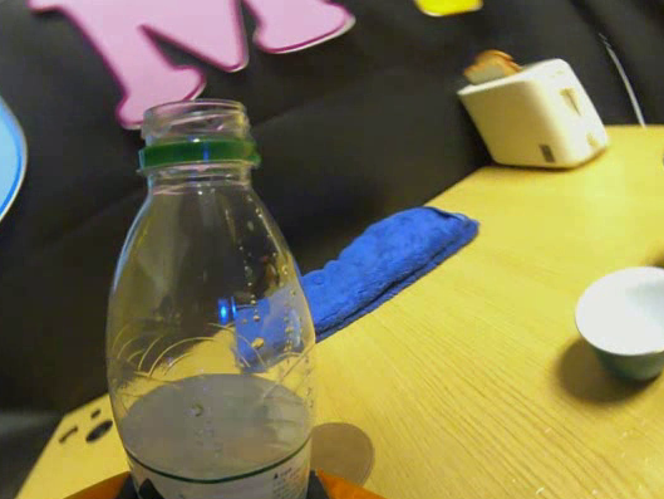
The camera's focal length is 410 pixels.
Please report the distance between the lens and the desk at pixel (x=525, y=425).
221 millimetres
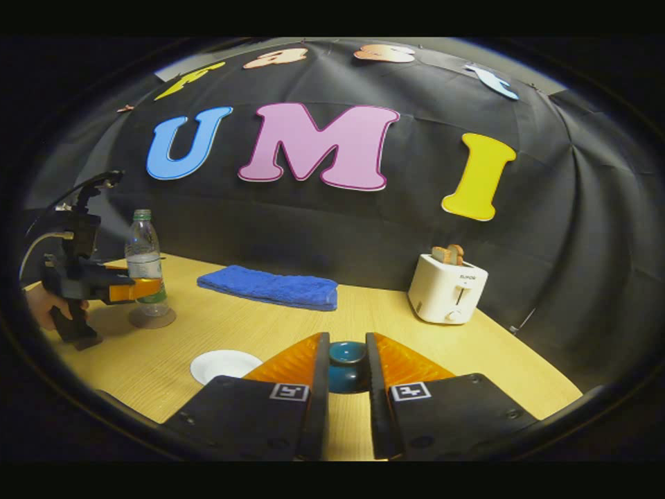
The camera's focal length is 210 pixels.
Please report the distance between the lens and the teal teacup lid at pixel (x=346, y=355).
115 millimetres
